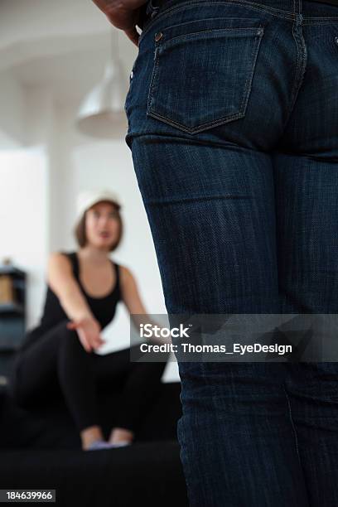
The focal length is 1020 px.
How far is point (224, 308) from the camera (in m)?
1.86
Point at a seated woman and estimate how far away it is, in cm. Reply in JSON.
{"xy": [80, 330], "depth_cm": 339.7}
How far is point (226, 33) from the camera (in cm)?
189.6
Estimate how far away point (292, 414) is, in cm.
188.1
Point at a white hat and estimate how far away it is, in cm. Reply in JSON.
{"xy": [94, 200], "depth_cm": 453.4}
